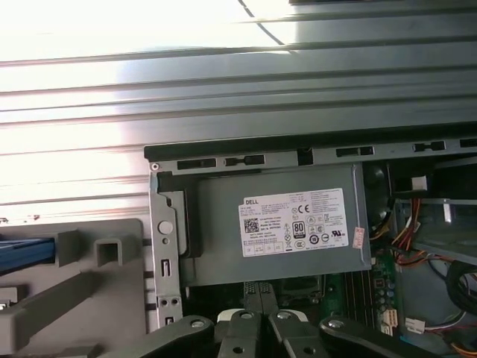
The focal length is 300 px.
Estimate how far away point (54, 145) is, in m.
0.372
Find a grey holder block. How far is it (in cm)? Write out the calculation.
Pixel: (120, 249)
Opposite edges: (95, 253), (137, 249)
Size in the image = sqrt((137 - 95)^2 + (253 - 249)^2) = 42 px
Real size: about 4.9 cm
Depth = focal length * real size / size in the image = 300 * 4.9 / 42 = 35.0 cm
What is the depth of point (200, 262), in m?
0.211
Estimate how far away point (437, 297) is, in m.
0.366
